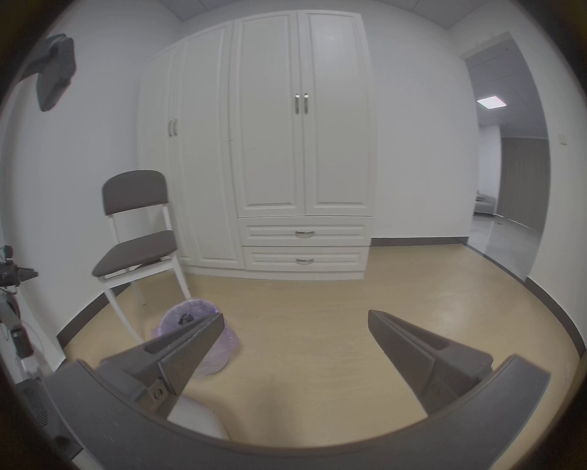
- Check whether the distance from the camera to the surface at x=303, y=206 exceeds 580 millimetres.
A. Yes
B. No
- A
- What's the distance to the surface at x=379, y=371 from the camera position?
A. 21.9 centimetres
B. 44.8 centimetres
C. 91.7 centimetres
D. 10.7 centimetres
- B
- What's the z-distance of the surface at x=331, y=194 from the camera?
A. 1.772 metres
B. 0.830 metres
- B
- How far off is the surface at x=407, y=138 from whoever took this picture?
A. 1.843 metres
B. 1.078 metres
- B
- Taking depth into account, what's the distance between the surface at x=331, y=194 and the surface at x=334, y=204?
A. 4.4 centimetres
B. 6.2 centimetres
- B
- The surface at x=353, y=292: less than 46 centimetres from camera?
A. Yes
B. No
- B
